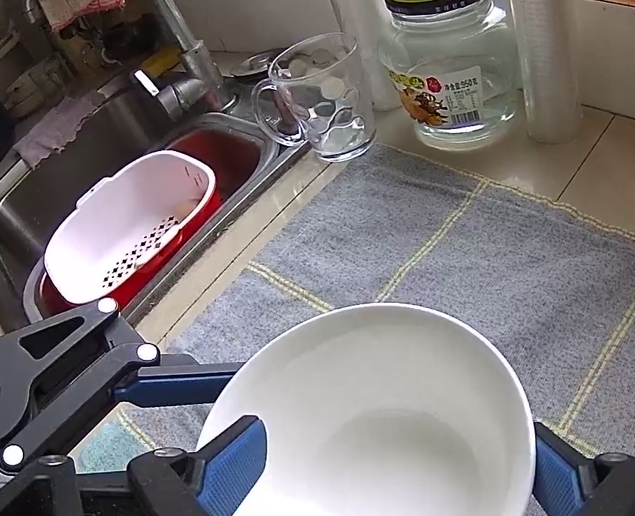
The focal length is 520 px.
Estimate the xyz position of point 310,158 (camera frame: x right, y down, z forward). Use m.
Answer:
(-0.008, -0.093, 0.493)

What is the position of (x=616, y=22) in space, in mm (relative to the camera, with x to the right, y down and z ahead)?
(222, -190, 334)

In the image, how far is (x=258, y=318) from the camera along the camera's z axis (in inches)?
14.86

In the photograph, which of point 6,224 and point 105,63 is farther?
point 105,63

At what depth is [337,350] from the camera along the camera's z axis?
15.9 centimetres

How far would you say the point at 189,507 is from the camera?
0.074m

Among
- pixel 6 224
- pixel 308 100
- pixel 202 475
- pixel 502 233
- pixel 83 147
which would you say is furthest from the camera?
pixel 83 147

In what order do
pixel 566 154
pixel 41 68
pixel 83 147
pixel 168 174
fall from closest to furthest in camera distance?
pixel 566 154, pixel 168 174, pixel 83 147, pixel 41 68

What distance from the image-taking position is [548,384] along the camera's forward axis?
0.266 m

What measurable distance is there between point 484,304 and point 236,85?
492 mm

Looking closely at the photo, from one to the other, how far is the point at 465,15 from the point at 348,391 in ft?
1.009

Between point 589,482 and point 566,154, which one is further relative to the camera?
point 566,154

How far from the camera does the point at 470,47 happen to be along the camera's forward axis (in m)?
0.361

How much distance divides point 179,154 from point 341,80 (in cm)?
25.1

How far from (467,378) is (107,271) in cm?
55.8

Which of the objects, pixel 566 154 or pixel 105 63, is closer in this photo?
pixel 566 154

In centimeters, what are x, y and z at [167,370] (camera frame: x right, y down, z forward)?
(-5.2, 3.7, 17.3)

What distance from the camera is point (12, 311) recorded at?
53.9 cm

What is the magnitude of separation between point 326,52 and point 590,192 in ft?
0.840

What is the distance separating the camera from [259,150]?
54.8 cm

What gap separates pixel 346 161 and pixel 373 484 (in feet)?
1.171

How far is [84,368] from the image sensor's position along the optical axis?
175 mm

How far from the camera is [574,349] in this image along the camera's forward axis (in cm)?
27.4
